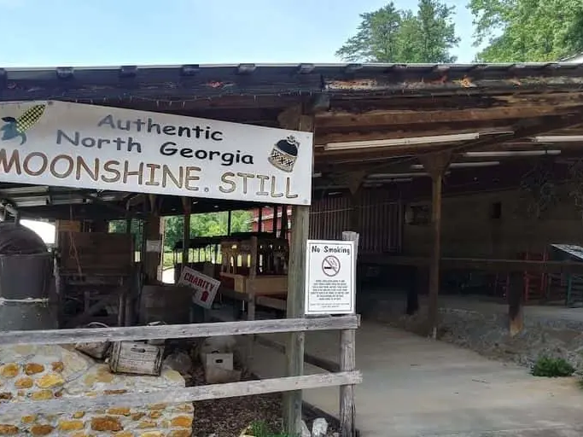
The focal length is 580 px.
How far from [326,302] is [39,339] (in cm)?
222

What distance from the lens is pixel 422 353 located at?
8173 millimetres

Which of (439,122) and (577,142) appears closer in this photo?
(439,122)

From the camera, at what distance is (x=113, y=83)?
13.5 ft

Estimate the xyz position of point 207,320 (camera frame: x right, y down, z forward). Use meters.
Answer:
(-1.39, 1.69, 9.51)

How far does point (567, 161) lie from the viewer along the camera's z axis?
10.3 metres

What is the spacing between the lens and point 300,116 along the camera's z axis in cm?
498

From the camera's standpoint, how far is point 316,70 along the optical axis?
14.5ft

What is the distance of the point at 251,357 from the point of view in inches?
306

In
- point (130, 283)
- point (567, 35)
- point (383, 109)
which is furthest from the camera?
point (567, 35)

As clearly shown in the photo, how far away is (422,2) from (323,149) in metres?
30.6

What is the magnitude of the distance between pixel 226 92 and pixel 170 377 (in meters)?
2.55

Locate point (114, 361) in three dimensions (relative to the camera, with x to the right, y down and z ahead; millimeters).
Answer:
(-1507, 1219, 4891)

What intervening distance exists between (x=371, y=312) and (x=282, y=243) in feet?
11.2

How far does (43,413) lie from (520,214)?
1000 cm

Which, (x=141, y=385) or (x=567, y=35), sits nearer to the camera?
(x=141, y=385)

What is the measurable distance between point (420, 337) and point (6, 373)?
654cm

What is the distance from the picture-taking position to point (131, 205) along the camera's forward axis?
12200 millimetres

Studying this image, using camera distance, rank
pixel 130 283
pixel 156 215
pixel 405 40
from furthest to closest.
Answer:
pixel 405 40, pixel 156 215, pixel 130 283

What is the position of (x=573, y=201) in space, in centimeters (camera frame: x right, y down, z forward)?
(512, -32, 1053)

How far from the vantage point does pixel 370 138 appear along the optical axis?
6719mm

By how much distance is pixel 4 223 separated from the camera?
826 centimetres

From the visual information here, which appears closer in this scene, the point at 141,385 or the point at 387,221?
the point at 141,385
